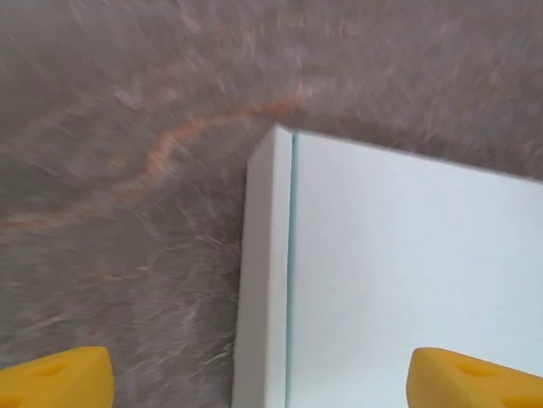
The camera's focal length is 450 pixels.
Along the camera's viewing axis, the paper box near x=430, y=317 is 6.3 inches out.
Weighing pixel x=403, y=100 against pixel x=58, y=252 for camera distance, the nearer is pixel x=58, y=252.
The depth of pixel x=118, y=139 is 7.0 inches.
